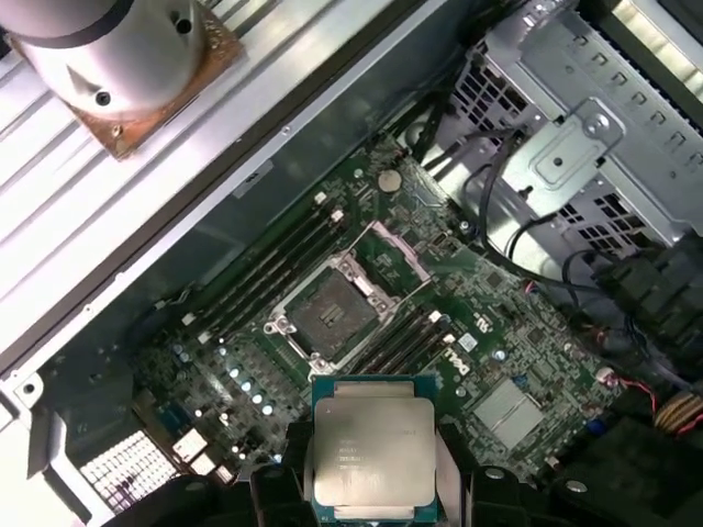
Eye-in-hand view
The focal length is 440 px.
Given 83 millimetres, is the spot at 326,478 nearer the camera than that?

no

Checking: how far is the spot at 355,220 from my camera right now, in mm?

roughly 374 millimetres

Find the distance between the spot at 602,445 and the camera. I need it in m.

roughly 0.327 metres

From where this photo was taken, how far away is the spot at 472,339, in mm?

roughly 367 millimetres

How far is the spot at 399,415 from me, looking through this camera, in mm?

roughly 153 millimetres

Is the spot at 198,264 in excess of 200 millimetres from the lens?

yes

